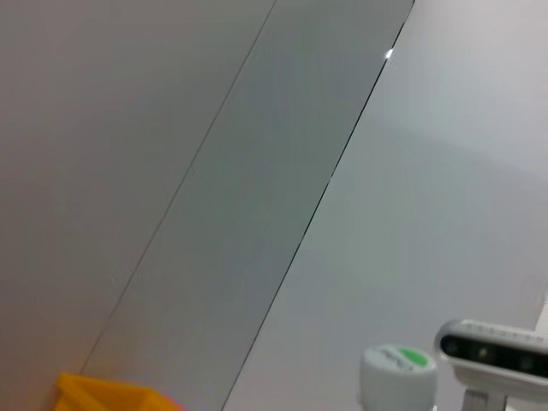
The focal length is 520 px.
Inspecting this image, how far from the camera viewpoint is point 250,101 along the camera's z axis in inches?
25.34

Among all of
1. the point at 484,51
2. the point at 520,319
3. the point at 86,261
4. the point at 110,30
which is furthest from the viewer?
the point at 484,51

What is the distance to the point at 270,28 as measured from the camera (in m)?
0.629

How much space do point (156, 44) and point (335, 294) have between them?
54.2cm

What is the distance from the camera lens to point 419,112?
93.6 centimetres

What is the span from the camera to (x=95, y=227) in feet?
1.599

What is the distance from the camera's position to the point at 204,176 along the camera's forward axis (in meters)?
0.610

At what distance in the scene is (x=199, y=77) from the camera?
0.548m

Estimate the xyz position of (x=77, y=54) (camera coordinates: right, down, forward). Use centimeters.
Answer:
(-15.0, -12.1, 41.3)

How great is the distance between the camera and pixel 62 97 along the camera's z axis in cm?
41.4

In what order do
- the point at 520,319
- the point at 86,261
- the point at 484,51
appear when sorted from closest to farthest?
the point at 86,261
the point at 520,319
the point at 484,51

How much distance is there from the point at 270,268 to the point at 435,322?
0.896ft

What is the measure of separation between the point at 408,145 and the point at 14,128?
0.692 m

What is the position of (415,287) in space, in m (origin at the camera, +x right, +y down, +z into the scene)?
(0.240, 0.130, 0.850)

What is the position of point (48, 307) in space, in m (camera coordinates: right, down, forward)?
(-0.196, 0.090, 0.470)

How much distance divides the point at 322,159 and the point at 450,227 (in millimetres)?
239

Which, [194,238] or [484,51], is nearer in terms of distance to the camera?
[194,238]

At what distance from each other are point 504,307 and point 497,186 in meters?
0.197

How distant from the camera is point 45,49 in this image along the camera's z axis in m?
0.389

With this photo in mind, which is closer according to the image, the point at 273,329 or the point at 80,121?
the point at 80,121

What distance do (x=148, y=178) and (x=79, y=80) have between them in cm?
13.2

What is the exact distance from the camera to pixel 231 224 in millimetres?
697

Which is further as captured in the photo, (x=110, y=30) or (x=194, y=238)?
(x=194, y=238)
